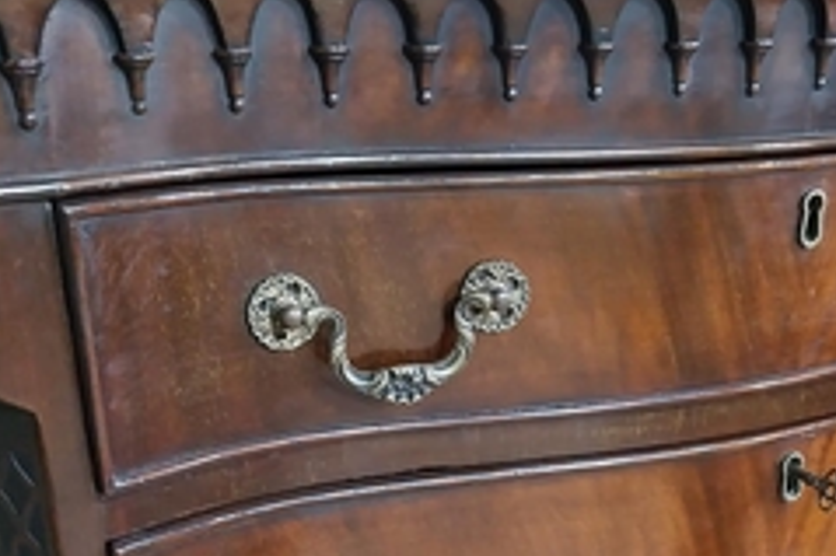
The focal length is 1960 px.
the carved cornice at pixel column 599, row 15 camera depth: 86 cm.
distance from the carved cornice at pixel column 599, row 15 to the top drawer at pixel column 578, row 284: 12 cm.
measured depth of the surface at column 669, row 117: 91 cm.
